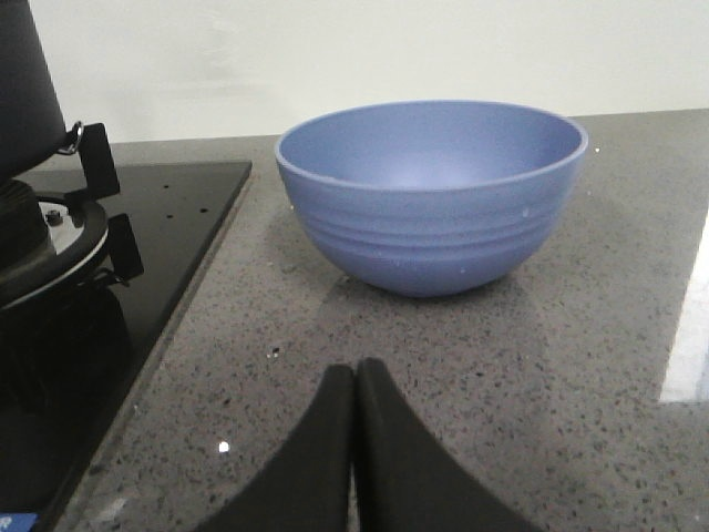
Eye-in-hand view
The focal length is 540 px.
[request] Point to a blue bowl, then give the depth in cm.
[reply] (431, 194), 20.2 cm
